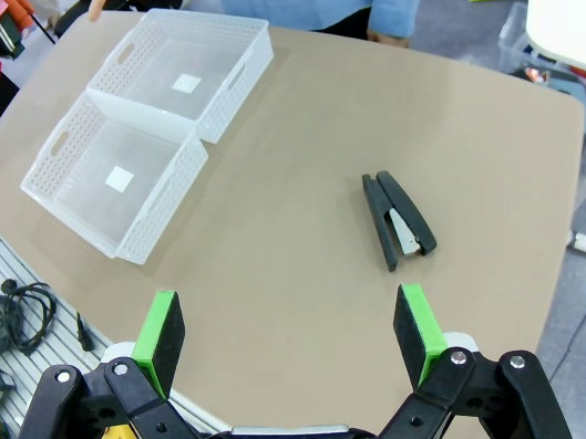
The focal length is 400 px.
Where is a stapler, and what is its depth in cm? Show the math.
Location: (389, 202)
Opposite edges: (375, 224), (417, 210)
Span in the image = √((417 - 375)² + (224 - 210)²) = 44 px
Actual span ≈ 5.3 cm
Distance from the camera = focal length × actual span / span in the image = 400 × 5.3 / 44 = 48.2 cm
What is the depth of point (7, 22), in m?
1.56
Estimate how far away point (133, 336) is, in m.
0.50
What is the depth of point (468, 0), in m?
1.82
